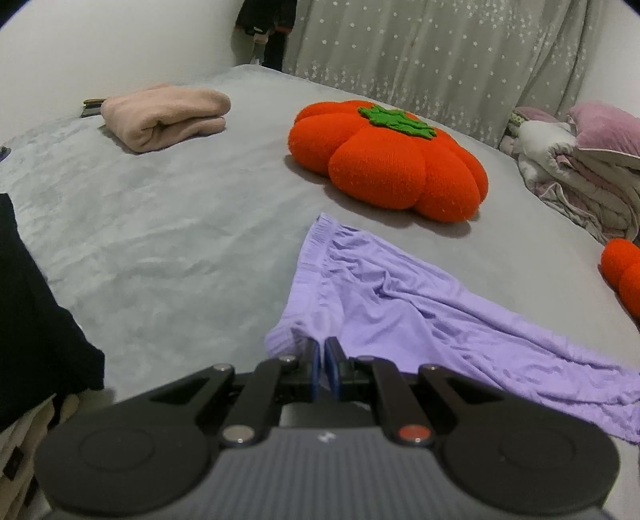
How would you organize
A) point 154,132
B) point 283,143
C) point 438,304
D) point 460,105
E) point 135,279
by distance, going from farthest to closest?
point 460,105
point 283,143
point 154,132
point 438,304
point 135,279

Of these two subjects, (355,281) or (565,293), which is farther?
(565,293)

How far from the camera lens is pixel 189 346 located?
0.701 ft

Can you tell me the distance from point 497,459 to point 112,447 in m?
0.082

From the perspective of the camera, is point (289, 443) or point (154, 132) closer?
point (289, 443)

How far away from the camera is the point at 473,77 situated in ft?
5.517

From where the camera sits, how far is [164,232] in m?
0.296

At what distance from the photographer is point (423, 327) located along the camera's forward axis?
0.844 ft

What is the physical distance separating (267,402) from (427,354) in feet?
0.649

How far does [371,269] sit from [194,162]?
33.6 centimetres

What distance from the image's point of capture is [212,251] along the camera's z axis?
0.293 m

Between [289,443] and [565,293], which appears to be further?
[565,293]

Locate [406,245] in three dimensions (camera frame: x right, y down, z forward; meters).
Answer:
(0.104, -0.038, 0.381)

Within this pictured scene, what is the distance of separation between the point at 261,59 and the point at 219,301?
2.615 meters

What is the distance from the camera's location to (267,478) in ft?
0.149

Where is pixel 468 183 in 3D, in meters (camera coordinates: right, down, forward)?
(0.220, -0.142, 0.413)

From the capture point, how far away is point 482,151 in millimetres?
1026

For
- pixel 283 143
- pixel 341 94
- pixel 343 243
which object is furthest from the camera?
pixel 341 94

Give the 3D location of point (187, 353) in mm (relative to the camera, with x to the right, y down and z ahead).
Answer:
(-108, 61, 209)

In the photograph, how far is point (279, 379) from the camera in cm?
9.2

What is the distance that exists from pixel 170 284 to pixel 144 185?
0.208 m

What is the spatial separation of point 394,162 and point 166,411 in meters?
0.397

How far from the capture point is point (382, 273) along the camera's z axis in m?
0.304
